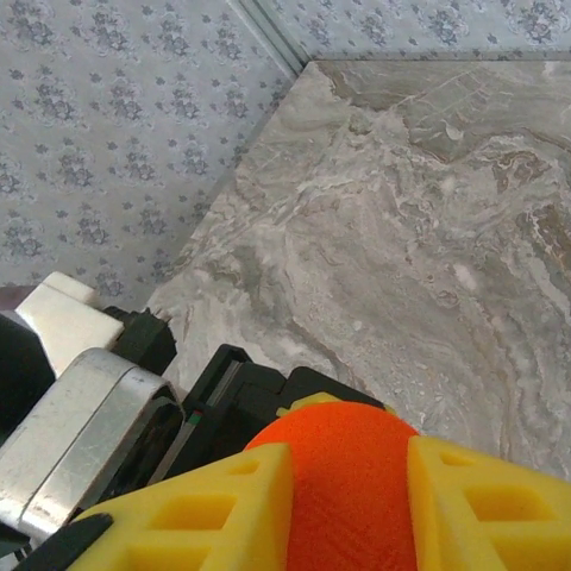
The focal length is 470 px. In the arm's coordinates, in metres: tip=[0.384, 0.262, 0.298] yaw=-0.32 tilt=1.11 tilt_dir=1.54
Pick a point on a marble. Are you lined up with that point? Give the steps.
Marble: pixel (478, 240)
Going straight down, the gripper lands at: (349, 461)
Offset right in the picture ≈ -0.013 m (as if seen from straight overhead; perspective puts the point's pixel right of the landing spot)
Offset up in the picture ≈ 0.251 m
Picture right, in the arm's axes = (cos(yaw), sin(yaw)) = (cos(-0.32), sin(-0.32)) = (0.949, -0.315)
Picture up, in the arm's axes = (-sin(yaw), cos(yaw)) = (0.315, 0.949)
Move = offset right × picture right + offset up × picture up = -0.013 × (0.949, -0.315) + 0.251 × (0.315, 0.949) = (0.067, 0.242) m
Target = tip + move = (0.384, 0.262) + (0.067, 0.242) = (0.451, 0.504) m
Length of the move = √(0.067² + 0.242²) = 0.251 m
Lined up (within 0.02 m)? 0.251 ≥ 0.02, so no
